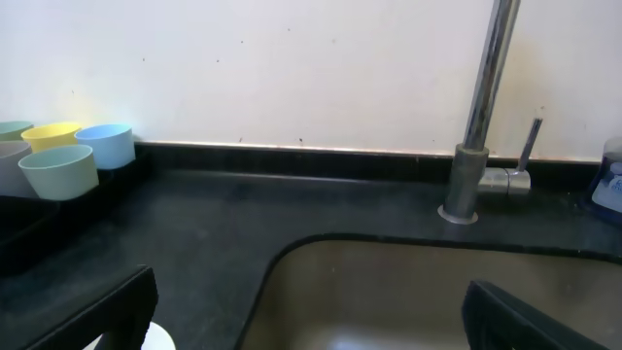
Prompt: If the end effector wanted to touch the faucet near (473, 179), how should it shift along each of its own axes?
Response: Right by 190 mm, then down by 106 mm, then forward by 261 mm

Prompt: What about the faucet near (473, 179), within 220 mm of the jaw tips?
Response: No

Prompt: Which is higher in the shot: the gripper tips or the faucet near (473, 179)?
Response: The faucet near (473, 179)

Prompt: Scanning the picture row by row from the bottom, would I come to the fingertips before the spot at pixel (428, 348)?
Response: No

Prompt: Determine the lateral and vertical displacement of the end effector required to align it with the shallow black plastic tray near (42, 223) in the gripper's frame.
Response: Left by 297 mm, then down by 134 mm

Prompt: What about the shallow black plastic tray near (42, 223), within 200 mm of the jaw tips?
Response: No

